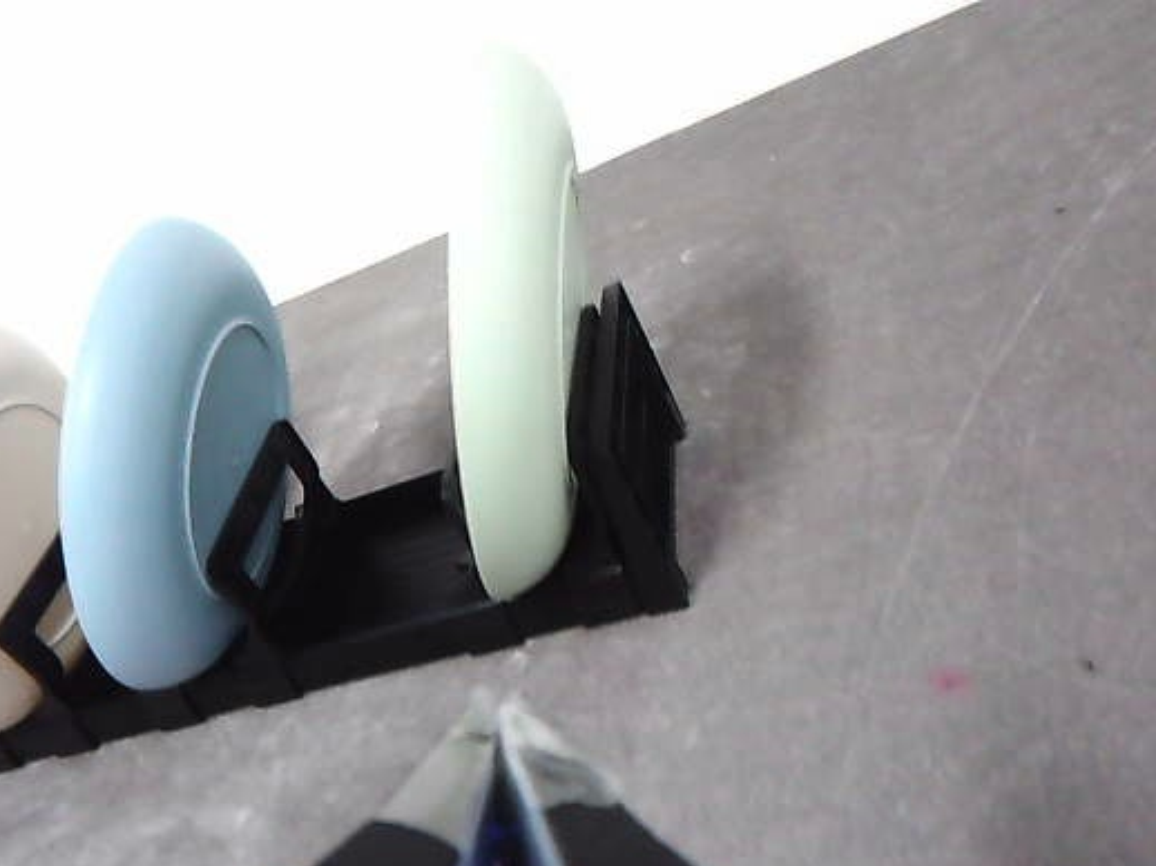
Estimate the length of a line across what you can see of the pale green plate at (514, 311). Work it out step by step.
True size: about 17.9 cm
Opposite edges: (512, 44), (528, 587)
Size in the image = sqrt((528 - 512)^2 + (587 - 44)^2) = 543 px
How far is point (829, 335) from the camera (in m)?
0.46
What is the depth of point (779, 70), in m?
0.69
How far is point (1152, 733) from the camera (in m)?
0.27
